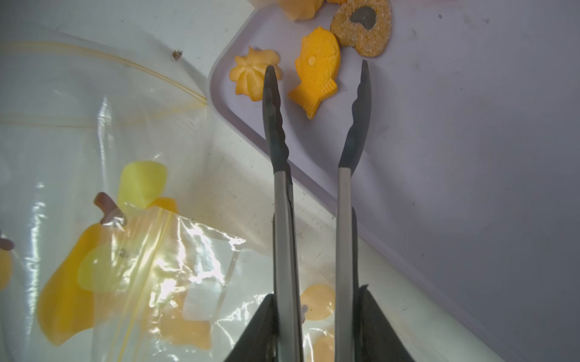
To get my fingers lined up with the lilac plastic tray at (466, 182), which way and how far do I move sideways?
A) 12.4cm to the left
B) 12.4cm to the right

B

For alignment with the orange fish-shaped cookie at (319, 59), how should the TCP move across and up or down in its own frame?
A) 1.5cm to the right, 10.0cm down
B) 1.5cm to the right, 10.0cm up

B

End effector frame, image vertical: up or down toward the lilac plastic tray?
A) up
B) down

A

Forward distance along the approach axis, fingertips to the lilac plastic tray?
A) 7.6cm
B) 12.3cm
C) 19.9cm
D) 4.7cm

A

